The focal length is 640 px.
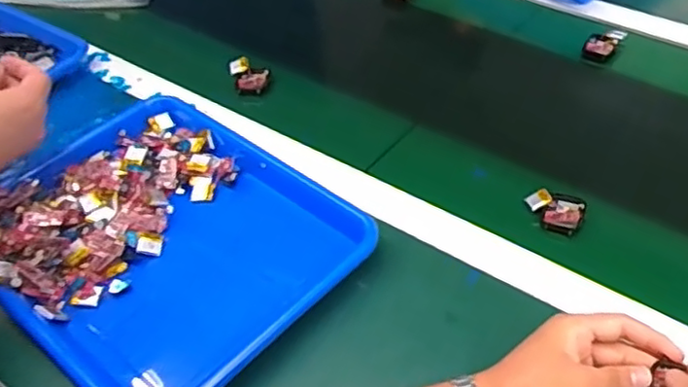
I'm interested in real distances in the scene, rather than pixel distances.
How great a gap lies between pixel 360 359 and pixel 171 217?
0.222m

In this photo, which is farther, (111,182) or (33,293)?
(111,182)

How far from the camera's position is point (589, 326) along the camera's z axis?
41.1 centimetres

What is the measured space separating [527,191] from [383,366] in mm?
210

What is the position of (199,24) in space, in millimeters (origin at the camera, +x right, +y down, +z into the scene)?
(-290, -347, 1392)

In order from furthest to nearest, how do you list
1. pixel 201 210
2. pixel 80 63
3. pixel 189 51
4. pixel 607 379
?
pixel 189 51 > pixel 80 63 > pixel 201 210 > pixel 607 379

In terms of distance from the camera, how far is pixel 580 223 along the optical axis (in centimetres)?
55.7

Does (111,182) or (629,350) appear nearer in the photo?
(629,350)

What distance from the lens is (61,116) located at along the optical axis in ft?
2.589

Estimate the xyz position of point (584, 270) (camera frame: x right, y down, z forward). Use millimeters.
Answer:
(217, 70, 548)

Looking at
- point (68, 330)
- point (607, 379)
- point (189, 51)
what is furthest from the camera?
point (189, 51)

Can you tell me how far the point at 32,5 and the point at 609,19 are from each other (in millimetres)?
837

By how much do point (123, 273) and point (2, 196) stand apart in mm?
142

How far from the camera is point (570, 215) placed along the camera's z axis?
55.6cm

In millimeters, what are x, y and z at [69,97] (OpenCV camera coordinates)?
(-313, -110, 801)

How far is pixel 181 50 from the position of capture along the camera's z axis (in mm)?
1383

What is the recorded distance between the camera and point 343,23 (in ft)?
5.873

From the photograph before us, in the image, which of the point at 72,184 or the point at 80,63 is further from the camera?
the point at 80,63

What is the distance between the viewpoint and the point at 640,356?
40.1cm

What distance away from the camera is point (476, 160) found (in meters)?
0.591

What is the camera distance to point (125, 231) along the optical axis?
23.43 inches

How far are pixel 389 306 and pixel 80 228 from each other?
0.928 ft

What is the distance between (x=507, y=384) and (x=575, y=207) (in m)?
0.224
